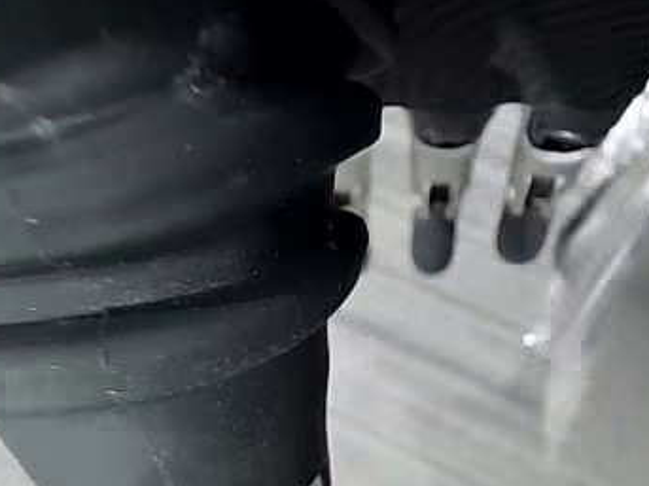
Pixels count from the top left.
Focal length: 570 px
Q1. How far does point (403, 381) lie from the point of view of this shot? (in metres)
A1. 0.582 m, roughly.

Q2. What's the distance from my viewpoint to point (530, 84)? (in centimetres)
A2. Maybe 10.7 cm.

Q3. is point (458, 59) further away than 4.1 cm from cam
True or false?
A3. True.

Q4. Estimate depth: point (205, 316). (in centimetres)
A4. About 6.1 cm.

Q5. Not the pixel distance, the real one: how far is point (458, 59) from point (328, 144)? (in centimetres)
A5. Around 4.4 cm, point to point.

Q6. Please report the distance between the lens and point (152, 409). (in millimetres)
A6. Approximately 63 mm.

